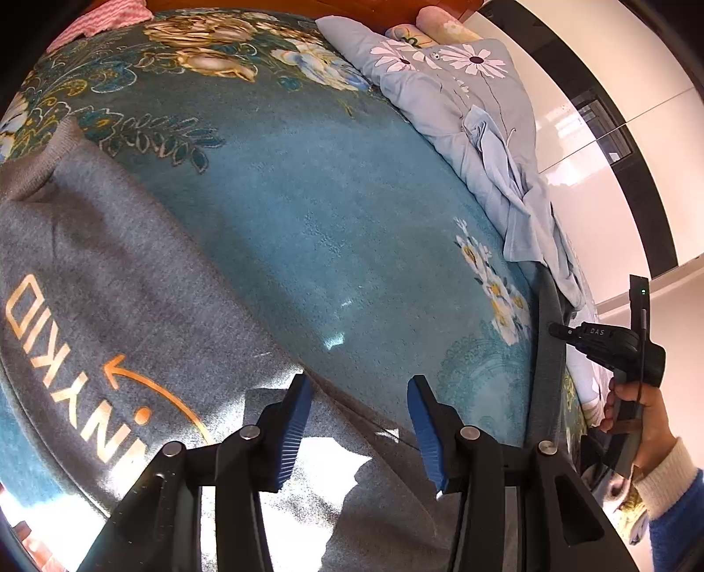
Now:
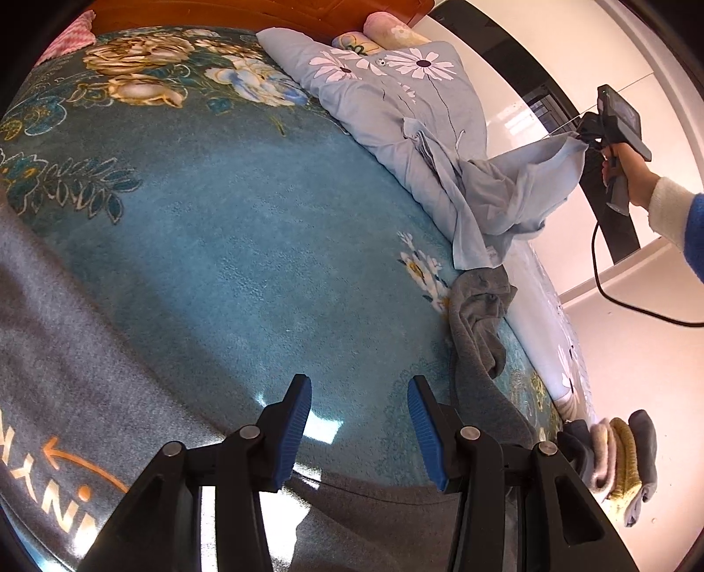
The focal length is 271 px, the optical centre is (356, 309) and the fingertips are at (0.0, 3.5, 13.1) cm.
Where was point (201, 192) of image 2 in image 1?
[282, 157]
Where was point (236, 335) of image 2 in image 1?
[315, 284]
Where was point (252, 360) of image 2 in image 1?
[328, 308]
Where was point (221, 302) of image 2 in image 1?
[303, 253]
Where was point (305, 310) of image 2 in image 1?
[376, 272]
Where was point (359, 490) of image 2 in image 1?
[413, 442]
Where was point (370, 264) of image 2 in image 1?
[432, 241]
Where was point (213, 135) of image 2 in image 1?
[287, 109]
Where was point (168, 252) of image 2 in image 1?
[254, 203]
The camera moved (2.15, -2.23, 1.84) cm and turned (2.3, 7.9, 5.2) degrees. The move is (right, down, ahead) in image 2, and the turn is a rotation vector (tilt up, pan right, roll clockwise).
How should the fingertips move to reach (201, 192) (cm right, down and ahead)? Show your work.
Match in image 1: (282, 157)
Lens distortion: too large to triangulate
Depth by eye ≈ 17.4 cm
Right of the camera ≈ -12.2 cm
Down from the camera ≈ -9.2 cm
Offset = (right, down, depth) − fingertips = (-12.2, -9.2, 17.4) − (0.0, 3.5, 13.1) = (-12.2, -12.7, 4.3) cm
Is that point where the fingertips would close? no
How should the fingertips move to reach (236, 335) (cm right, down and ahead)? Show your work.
Match in image 1: (315, 284)
Lens distortion: too large to triangulate
Depth by eye ≈ 15.4 cm
Right of the camera ≈ -7.3 cm
Down from the camera ≈ 1.6 cm
Offset = (right, down, depth) − fingertips = (-7.3, 1.6, 15.4) − (0.0, 3.5, 13.1) = (-7.3, -1.9, 2.3) cm
Is that point where the fingertips would close? no
